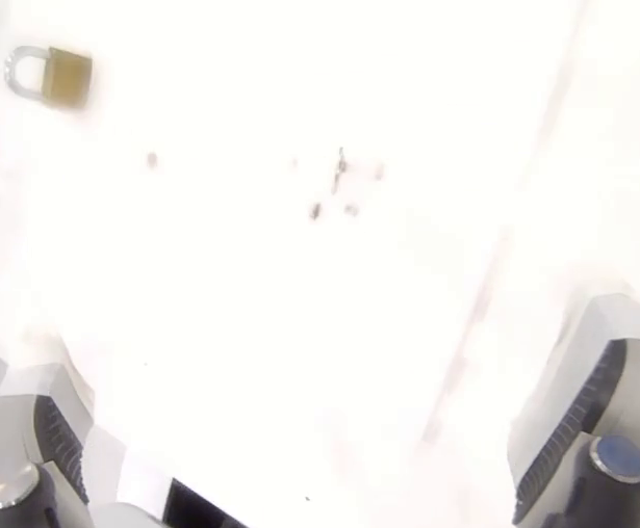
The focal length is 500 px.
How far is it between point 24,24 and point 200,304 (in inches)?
12.07

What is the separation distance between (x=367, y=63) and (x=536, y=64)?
9.0 centimetres

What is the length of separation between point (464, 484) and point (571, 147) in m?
0.188

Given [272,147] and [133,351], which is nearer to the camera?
[272,147]

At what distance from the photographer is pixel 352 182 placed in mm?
295

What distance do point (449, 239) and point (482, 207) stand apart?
0.94 inches

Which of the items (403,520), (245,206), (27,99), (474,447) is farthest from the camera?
(27,99)

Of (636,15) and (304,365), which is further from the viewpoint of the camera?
(304,365)

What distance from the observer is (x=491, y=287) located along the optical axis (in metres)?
0.260

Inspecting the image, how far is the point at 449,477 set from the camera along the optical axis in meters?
0.279

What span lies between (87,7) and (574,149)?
375 millimetres

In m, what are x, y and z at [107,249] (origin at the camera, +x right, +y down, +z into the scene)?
(-0.177, -0.011, 0.414)

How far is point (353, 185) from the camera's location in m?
0.294

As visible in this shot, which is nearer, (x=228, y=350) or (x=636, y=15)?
(x=636, y=15)

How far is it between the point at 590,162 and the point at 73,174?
1.278ft

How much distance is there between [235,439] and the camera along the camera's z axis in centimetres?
35.9

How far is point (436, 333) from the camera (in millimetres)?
276

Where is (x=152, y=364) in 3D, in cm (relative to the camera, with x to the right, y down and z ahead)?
(-13.7, 8.1, 39.9)

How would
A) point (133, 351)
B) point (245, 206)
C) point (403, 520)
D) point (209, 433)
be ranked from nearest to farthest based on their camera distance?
1. point (403, 520)
2. point (245, 206)
3. point (209, 433)
4. point (133, 351)

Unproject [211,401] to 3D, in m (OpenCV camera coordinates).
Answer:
(-0.082, 0.104, 0.369)

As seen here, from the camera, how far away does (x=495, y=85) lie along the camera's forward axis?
25.3 cm

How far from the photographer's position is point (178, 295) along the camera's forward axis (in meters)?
0.376

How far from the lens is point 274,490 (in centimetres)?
34.5
